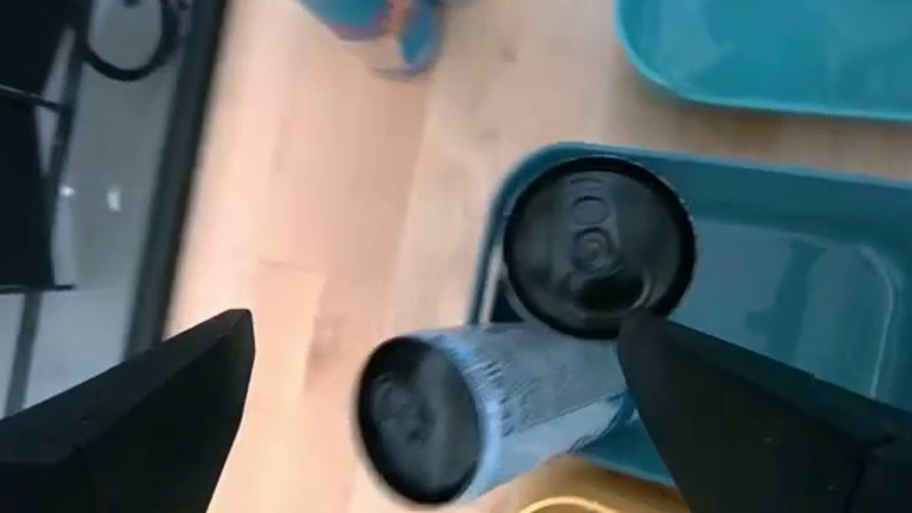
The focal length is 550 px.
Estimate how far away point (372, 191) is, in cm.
34.7
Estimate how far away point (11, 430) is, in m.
0.06
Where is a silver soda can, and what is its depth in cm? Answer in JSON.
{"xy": [483, 396], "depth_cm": 16.2}
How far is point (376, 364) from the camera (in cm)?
18.2
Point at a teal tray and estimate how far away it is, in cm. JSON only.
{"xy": [814, 281], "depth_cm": 26.8}
